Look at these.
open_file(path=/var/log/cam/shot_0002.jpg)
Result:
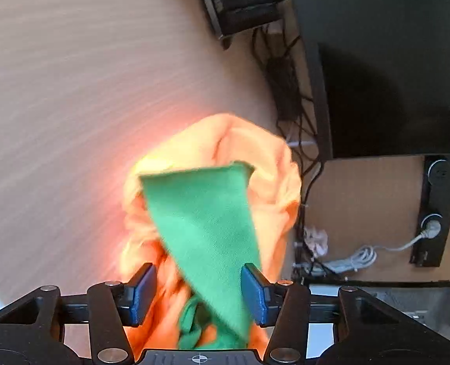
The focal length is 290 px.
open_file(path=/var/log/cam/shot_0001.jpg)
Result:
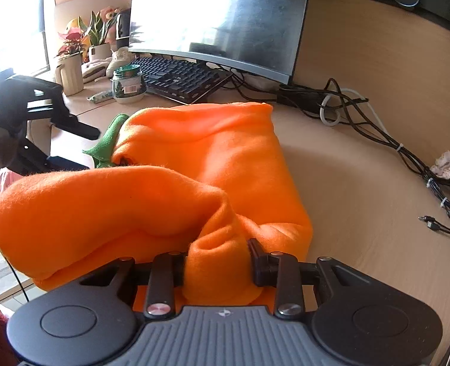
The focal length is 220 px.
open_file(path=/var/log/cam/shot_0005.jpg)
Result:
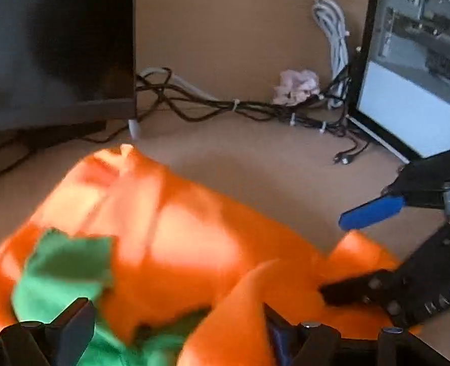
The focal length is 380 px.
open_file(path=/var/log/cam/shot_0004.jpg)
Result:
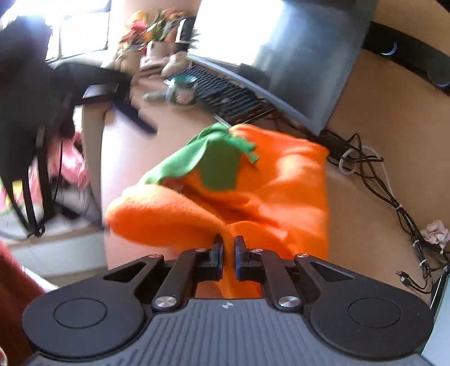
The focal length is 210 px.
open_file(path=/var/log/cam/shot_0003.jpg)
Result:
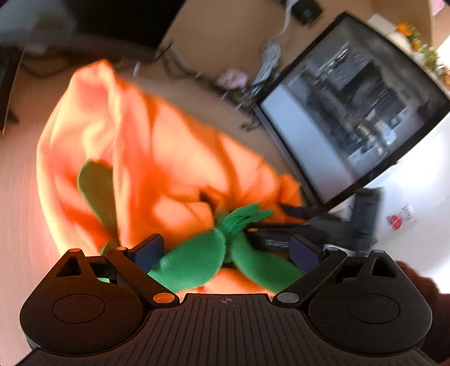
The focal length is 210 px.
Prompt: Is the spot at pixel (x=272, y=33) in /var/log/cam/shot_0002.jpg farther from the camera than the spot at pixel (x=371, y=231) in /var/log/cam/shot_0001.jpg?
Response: Yes.

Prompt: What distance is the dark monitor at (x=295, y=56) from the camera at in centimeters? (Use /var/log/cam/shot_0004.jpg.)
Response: 31.9cm.

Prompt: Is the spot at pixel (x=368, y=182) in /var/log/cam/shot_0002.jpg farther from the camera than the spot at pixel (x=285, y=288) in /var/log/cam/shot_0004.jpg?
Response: Yes.

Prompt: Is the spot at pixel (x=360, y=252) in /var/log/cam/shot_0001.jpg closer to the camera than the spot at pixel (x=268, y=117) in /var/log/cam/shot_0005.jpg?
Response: Yes.

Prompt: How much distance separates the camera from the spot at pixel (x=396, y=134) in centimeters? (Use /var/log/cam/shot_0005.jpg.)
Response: 48.3cm.

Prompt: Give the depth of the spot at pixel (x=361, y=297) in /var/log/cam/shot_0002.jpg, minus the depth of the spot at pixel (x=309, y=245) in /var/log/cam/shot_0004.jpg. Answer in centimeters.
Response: -7.7cm.

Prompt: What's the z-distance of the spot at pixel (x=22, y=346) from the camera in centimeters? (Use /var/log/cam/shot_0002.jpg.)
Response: 5.0cm.

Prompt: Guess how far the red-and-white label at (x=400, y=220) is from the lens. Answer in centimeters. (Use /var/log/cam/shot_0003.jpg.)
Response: 40.3cm.

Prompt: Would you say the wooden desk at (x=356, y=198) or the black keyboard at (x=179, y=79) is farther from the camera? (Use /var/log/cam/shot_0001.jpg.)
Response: The black keyboard.

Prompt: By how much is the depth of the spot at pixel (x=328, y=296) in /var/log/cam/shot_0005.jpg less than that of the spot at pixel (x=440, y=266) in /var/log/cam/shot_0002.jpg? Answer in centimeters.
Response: 33.7cm.

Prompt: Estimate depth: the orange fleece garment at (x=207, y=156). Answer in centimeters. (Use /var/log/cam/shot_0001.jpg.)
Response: 16.4cm.

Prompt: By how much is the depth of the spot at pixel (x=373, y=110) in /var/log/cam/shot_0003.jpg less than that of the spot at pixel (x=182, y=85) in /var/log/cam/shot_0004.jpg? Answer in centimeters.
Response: 12.0cm.

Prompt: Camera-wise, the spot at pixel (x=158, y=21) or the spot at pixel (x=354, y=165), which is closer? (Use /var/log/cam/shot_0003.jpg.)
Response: The spot at pixel (x=158, y=21).

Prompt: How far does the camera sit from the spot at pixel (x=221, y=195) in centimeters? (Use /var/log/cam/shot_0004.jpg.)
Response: 21.4cm.

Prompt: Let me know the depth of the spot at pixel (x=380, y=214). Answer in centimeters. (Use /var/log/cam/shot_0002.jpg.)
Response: 56.3cm.

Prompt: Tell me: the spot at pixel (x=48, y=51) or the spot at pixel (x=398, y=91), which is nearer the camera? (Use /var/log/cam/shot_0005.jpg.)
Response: The spot at pixel (x=48, y=51).

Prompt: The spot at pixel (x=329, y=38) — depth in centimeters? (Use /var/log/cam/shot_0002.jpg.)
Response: 27.7cm.

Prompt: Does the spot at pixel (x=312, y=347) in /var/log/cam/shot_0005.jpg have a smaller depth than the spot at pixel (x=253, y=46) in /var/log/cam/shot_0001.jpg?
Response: Yes.

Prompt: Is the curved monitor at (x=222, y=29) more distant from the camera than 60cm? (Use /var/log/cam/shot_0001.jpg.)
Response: No.

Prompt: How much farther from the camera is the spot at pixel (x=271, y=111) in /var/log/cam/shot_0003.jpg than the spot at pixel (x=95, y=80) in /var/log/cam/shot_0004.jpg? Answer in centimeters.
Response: 39.0cm.

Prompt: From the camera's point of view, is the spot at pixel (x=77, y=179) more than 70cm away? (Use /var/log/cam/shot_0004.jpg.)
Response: No.

